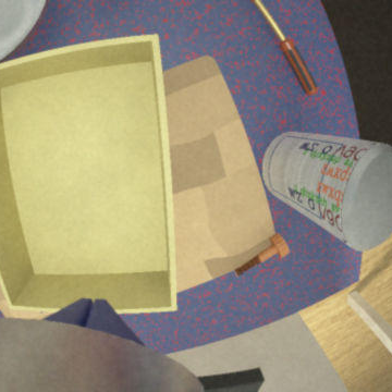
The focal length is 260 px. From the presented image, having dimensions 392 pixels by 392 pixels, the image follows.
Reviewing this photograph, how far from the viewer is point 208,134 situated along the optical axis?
22.4cm

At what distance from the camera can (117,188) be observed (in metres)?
0.219

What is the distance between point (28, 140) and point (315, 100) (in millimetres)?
278

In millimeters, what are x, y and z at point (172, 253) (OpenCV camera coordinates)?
(-16, 41, 182)

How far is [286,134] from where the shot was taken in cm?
22.5

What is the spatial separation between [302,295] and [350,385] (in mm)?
2584

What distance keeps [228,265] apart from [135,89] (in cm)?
19.1

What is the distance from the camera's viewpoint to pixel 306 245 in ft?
0.907

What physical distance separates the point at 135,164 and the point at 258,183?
0.116 metres

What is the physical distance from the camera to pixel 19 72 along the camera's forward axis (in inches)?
5.72

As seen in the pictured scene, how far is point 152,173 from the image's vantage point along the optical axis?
221 mm

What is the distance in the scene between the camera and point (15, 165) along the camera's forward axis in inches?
7.70

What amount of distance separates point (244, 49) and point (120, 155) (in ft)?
0.490

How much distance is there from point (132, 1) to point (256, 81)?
132mm

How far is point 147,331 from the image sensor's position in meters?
0.273

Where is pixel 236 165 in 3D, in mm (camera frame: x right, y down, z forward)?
(38, -28, 236)

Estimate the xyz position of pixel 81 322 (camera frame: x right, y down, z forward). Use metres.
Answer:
(-0.039, 0.046, 0.079)

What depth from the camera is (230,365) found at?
0.513 meters
